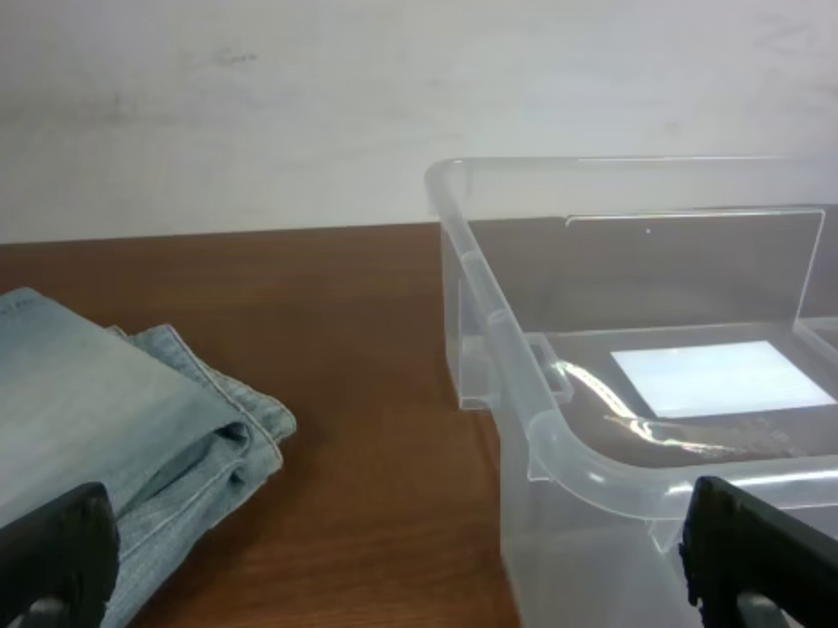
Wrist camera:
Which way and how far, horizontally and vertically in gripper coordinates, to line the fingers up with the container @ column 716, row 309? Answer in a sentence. The in-plane displacement from the gripper axis to the container @ column 716, row 309 amounts to 23.7 cm right and 12.8 cm down.
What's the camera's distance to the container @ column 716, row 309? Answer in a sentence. The camera is separated from the container by 44.7 cm.
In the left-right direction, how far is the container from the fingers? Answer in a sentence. The lateral offset of the container from the gripper fingertips is 23.7 cm right.
